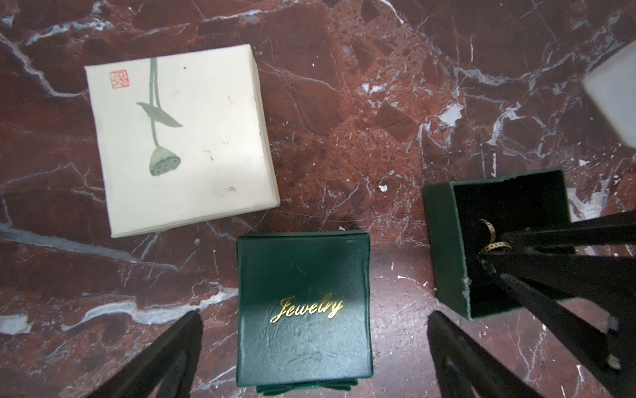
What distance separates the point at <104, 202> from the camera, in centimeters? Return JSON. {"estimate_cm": 15.0}
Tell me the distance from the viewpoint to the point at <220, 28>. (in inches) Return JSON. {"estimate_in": 6.4}
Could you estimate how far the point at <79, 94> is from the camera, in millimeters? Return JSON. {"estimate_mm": 152}
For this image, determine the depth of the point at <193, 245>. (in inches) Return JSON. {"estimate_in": 6.1}
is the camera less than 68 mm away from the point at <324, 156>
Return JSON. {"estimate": false}
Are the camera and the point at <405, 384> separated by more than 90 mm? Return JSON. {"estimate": true}
